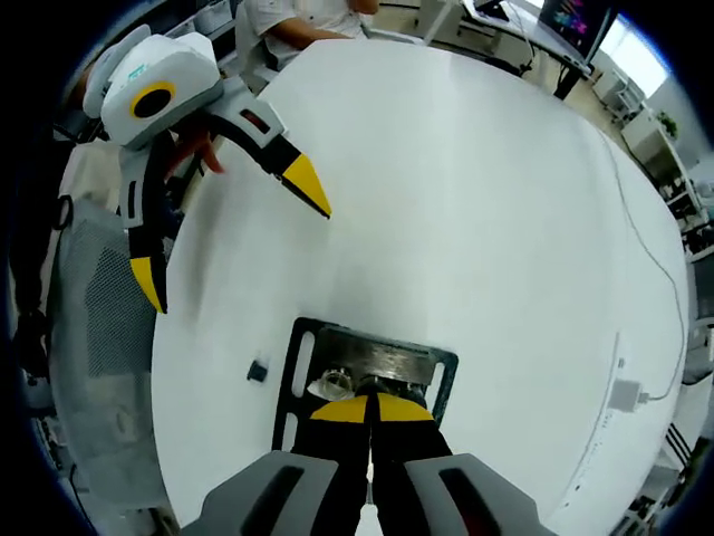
Between point (492, 462) and point (555, 266), the one that lies farther from the camera is point (555, 266).
The depth at point (329, 303) is 19.2cm.
From the lens, point (436, 190) is about 20.8cm away.
Going straight from point (329, 303) to point (372, 317) covers 3.7cm.
